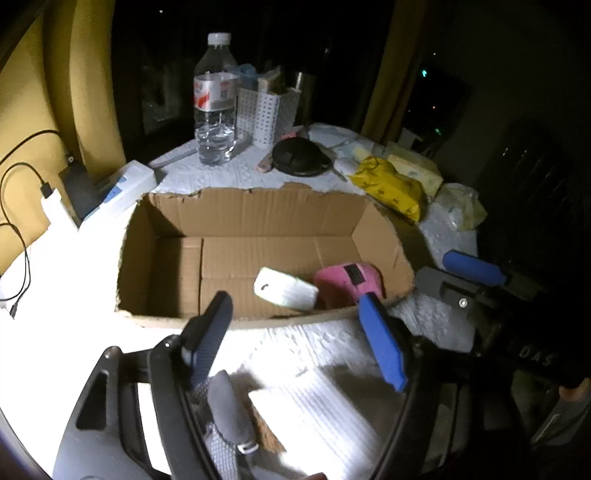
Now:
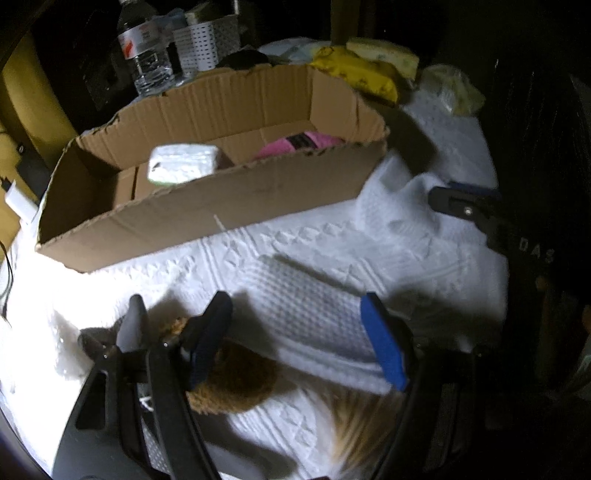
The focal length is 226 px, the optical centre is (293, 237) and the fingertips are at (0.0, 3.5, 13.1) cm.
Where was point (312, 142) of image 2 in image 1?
[362, 276]
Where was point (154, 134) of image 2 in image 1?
[228, 218]
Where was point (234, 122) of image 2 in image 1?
[296, 227]
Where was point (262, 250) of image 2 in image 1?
[314, 346]
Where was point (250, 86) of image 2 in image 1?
[319, 205]
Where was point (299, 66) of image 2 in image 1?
[359, 196]
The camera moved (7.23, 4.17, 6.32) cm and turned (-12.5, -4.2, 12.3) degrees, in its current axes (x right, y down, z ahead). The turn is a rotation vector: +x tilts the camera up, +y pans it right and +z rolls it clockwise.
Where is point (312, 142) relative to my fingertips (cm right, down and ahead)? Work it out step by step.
In image 1: (362, 276)
Lens distortion: small
Corrected for the turn = (362, 276) rotated by (12.5, 4.2, -12.3) degrees = (382, 209)
Shift in x = 382 - 312 = 70 px
Pixels from centre = 382 - 293 = 89 px
Depth = (focal length * move right - pixels from centre * move ahead) / shift = (226 * 7.23 - 89 * 6.32) / 70 = (1633.98 - 562.48) / 70 = 1071.5 / 70 = 15.3 cm
Right of the camera ≈ 1.4 cm
Down from the camera ≈ -6.9 cm
Offset = (right, down, depth) - fingertips = (1.4, -6.9, 15.3) - (0.0, 3.5, 13.1) = (1.4, -10.4, 2.2) cm
Is that point where the fingertips would close? no
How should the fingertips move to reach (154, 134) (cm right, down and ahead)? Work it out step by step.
In image 1: (228, 218)
Lens distortion: too large to triangulate
Depth ≈ 17.1 cm
Right of the camera ≈ -13.3 cm
Down from the camera ≈ -9.9 cm
Offset = (right, down, depth) - fingertips = (-13.3, -9.9, 17.1) - (0.0, 3.5, 13.1) = (-13.3, -13.4, 4.0) cm
Is that point where the fingertips would close? no
